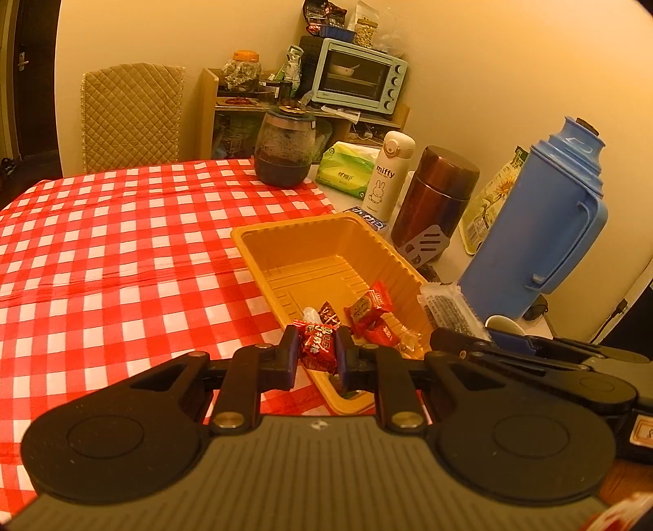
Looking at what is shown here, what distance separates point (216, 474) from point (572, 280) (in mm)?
940

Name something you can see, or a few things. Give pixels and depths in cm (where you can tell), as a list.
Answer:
- red-wrapped candy (317, 345): 13.0 cm
- yellow tray (286, 245): 43.0 cm
- checked tablecloth (123, 253): 38.5 cm
- clear packet (449, 306)

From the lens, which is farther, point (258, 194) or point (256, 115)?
point (256, 115)

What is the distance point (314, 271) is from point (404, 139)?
29.5 cm

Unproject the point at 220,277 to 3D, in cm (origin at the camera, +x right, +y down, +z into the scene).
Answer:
(-13.2, 2.8, 39.7)

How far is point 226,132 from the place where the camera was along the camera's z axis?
129.9cm

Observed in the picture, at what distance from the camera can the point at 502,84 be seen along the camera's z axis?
821 millimetres

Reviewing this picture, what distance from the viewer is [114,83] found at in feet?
2.626

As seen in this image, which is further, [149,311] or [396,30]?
[396,30]

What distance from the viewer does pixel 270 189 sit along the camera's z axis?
616mm

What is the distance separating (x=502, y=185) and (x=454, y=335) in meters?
0.567

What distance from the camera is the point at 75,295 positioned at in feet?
0.997

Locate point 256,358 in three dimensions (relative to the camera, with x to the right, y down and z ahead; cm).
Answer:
(-2.0, 3.2, 9.2)

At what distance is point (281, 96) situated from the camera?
1.111 metres

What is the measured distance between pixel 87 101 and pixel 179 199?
797 mm

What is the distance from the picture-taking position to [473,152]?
1.026 m

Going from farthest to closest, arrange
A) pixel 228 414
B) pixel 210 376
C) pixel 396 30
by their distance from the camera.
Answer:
1. pixel 396 30
2. pixel 210 376
3. pixel 228 414

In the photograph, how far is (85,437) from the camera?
42 millimetres
